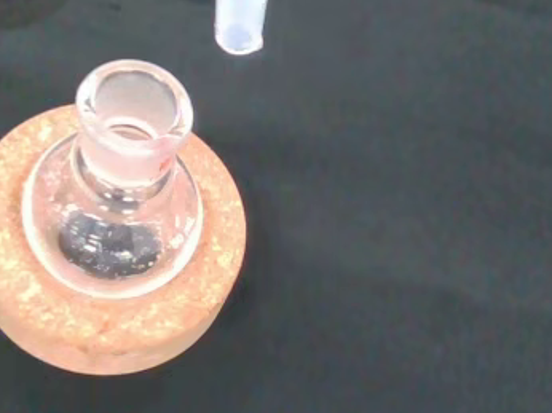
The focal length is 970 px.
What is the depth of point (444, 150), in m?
0.365
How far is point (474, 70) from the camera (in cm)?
38.3
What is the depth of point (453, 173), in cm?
36.3
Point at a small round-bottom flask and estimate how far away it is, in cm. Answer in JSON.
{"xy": [112, 204], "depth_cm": 25.9}
